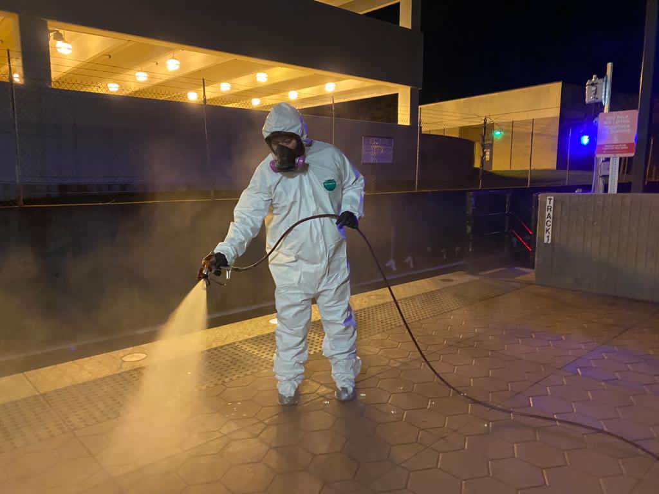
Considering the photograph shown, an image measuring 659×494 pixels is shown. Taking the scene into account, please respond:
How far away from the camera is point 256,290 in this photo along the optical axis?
19.4 ft

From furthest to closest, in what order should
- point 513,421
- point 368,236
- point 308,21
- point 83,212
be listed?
point 308,21 > point 368,236 > point 83,212 > point 513,421

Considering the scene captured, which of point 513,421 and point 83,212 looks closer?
point 513,421

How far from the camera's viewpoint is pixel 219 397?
361cm

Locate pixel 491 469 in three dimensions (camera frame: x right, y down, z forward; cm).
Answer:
(91, 125, 266)

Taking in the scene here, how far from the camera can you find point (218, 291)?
18.2ft

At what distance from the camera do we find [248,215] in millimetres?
3369

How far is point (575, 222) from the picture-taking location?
21.9ft

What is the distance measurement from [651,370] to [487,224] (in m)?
5.80

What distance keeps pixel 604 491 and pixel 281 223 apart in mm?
2474

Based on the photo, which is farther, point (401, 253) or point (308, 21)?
point (308, 21)

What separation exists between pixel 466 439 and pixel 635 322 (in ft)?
11.2

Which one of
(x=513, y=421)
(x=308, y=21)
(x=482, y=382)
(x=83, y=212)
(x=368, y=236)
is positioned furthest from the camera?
(x=308, y=21)

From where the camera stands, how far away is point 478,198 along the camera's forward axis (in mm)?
9227

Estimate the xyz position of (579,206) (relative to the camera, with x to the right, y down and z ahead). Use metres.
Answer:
(3.48, -0.57, 6.61)

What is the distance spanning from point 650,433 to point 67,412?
3927mm

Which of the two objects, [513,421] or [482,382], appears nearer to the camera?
[513,421]

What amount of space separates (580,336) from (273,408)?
327cm

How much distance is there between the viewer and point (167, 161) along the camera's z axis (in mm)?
6168

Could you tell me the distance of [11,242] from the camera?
4.14 metres

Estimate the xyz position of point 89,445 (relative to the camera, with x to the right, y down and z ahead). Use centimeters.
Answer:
(-150, 124, 297)

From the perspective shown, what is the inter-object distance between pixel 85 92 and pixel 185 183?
5.21 feet

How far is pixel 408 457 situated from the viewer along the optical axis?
2.80 metres
